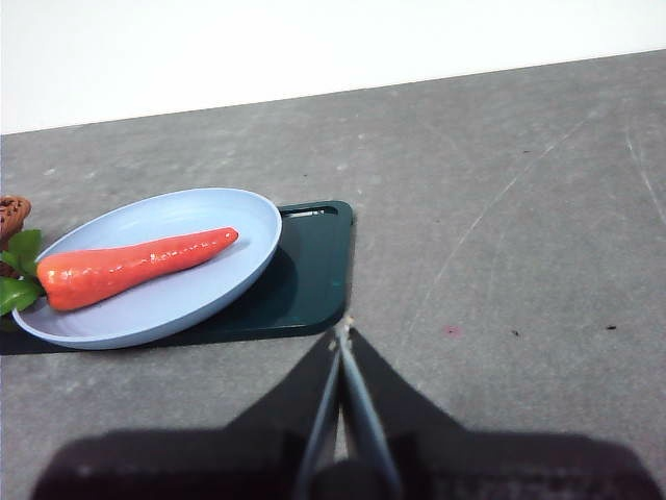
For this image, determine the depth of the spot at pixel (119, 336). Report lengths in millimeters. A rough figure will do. 283 millimetres
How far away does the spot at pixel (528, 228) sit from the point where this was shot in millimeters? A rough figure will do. 361 millimetres
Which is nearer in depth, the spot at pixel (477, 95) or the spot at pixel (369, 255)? The spot at pixel (369, 255)
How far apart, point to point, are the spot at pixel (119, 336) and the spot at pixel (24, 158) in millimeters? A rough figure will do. 566 millimetres
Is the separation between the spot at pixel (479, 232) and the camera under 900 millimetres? Yep
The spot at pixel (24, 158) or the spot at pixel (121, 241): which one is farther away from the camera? The spot at pixel (24, 158)
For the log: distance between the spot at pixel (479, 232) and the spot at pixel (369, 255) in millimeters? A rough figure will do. 88 millimetres
